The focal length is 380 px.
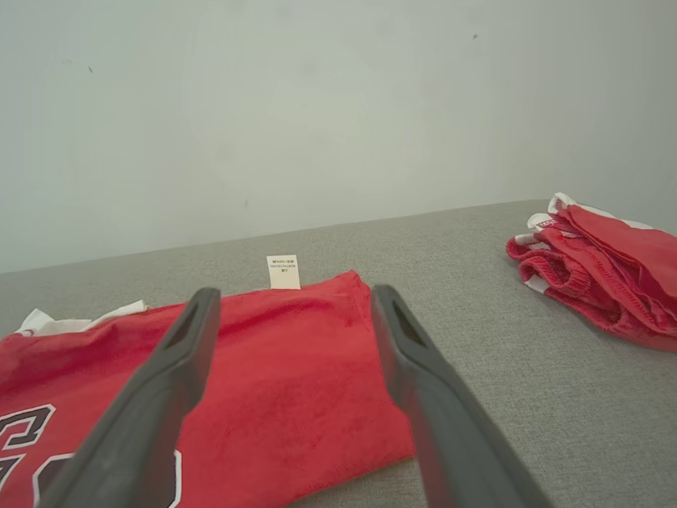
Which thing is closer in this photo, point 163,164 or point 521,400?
point 521,400

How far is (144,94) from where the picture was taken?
571 mm

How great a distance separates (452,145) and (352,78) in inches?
7.51

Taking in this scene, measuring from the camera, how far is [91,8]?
0.522 metres

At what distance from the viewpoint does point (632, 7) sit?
0.555 metres

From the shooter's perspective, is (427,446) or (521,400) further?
(521,400)

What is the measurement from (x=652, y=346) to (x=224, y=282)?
348 millimetres

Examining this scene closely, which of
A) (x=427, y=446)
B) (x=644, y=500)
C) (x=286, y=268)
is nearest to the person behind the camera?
(x=427, y=446)

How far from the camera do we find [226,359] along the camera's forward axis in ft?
0.754

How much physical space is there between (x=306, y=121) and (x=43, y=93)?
0.415 m

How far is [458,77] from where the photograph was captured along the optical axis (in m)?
0.589

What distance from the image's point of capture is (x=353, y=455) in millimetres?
183

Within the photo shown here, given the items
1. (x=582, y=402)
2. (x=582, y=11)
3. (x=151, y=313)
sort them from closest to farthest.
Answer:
(x=582, y=402) → (x=151, y=313) → (x=582, y=11)

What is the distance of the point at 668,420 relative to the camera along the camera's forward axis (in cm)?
20.8

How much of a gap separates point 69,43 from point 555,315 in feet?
2.334

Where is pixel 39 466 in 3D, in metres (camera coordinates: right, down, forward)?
(-0.163, 0.115, 0.178)

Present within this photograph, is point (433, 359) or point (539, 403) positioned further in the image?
point (539, 403)

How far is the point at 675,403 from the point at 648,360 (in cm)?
3.4

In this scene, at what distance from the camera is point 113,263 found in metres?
0.455

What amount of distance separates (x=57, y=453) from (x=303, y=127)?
1.752 ft

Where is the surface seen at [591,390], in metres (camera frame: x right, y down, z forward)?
(0.155, 0.083, 0.229)

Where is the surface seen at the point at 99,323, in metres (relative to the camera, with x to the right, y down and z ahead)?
(-0.165, 0.047, 0.242)

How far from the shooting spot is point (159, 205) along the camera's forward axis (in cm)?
64.2
